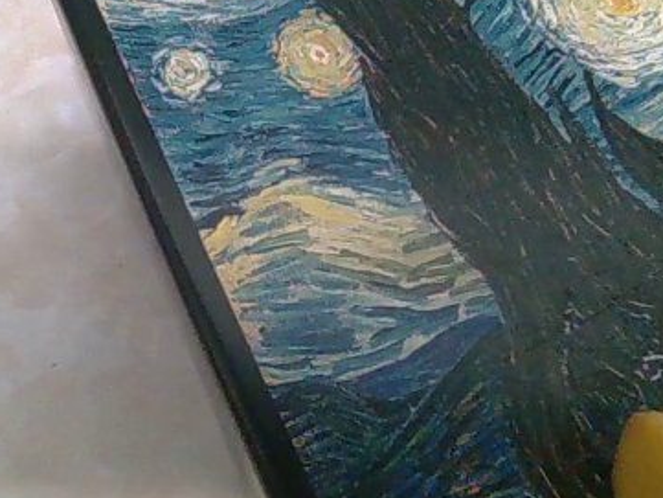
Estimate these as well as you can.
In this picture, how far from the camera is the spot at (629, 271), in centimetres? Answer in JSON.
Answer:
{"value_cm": 10.9}
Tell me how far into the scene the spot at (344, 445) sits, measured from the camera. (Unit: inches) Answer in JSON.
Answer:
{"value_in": 3.8}
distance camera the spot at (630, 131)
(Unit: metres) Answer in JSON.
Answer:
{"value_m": 0.118}
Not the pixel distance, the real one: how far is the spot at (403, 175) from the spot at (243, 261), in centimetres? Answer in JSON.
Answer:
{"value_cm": 2.7}
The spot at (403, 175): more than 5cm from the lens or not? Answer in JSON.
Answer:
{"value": true}
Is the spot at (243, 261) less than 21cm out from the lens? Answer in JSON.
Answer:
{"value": true}
